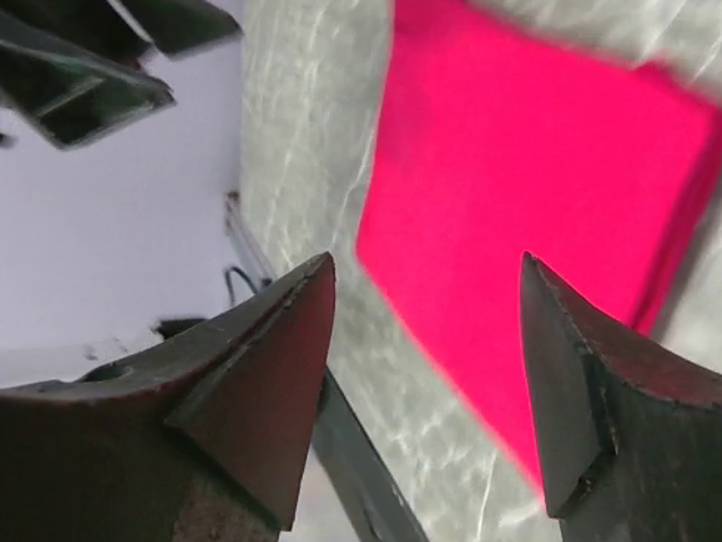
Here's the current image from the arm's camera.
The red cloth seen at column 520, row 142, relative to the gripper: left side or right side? Right, judging by the image.
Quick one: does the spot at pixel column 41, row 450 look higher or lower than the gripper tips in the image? In the image, the spot at pixel column 41, row 450 appears lower than the gripper tips.
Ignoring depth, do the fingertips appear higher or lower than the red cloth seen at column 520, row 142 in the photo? In the photo, the fingertips appear lower than the red cloth seen at column 520, row 142.
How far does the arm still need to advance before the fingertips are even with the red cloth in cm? 12.4 cm or so.
